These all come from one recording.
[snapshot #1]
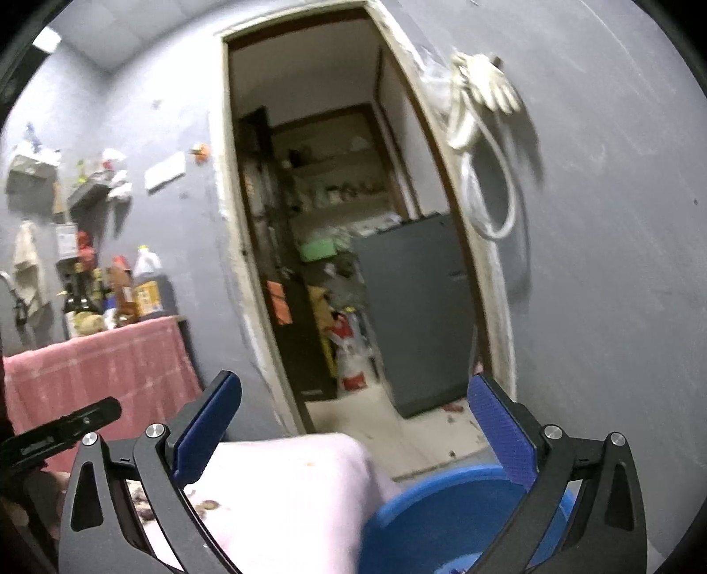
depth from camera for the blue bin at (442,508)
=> 283 mm.
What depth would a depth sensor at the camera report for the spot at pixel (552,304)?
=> 604 mm.
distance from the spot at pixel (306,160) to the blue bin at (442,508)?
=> 2224 mm.
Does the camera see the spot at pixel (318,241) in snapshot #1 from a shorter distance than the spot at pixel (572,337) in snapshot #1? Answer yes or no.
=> No.
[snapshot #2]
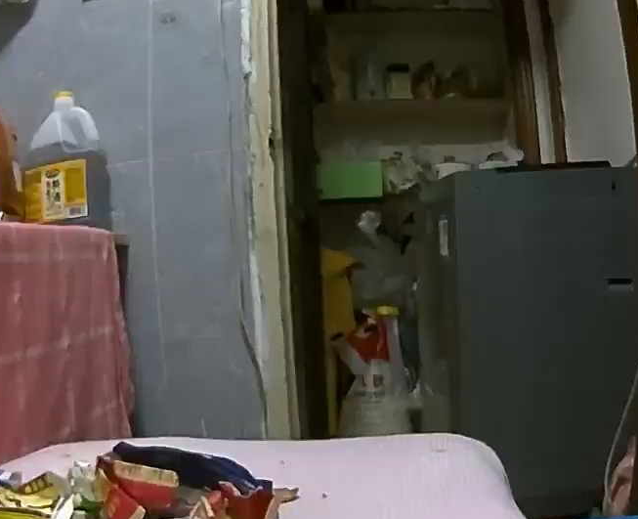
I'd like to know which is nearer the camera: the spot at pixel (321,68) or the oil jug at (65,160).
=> The oil jug at (65,160).
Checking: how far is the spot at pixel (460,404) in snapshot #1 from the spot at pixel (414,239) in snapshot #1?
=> 787 mm.
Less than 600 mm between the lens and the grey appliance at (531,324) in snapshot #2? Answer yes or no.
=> No.
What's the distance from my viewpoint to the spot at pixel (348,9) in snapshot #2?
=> 2233 mm.
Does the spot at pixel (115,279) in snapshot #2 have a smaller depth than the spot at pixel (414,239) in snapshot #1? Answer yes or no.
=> Yes.
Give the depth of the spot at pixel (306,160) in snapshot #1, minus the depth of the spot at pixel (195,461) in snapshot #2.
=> 1598 mm.
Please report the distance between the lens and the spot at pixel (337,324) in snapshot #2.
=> 1881 mm.
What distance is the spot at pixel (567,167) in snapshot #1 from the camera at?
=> 405 mm.
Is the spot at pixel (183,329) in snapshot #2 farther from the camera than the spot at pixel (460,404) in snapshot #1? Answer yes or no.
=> No.
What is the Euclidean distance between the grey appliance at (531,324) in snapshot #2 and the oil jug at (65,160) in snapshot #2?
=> 998 mm.
